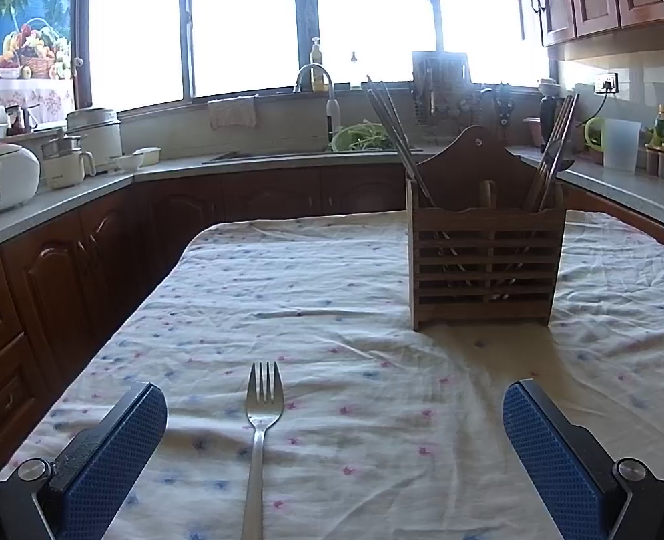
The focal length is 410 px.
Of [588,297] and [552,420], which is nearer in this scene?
[552,420]

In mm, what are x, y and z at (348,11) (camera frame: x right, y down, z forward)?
(86, -1298, 1786)

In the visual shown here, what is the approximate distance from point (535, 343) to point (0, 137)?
1846mm

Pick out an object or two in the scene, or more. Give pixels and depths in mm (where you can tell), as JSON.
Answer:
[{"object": "sink", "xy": [283, 154]}, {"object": "steel fork", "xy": [257, 468], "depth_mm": 227}, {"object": "floral tablecloth", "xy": [351, 295], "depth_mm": 454}, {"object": "wooden utensil holder", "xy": [484, 254], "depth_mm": 349}]

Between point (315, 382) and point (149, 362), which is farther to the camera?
point (149, 362)

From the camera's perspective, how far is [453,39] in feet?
5.933

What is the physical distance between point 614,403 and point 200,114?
6.503ft

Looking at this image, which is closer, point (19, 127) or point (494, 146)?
point (494, 146)

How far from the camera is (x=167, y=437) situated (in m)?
0.250

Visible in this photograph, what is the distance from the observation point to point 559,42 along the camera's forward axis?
128.7 cm

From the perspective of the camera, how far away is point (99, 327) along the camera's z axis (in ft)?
3.849

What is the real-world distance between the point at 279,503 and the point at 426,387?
0.144 meters

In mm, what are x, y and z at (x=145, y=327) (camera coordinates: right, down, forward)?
(-197, 61, 401)

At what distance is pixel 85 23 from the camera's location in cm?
176.1

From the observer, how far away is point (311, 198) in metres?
1.400

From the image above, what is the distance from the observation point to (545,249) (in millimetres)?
342

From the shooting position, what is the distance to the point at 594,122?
3.247 feet

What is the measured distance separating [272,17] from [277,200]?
1142mm
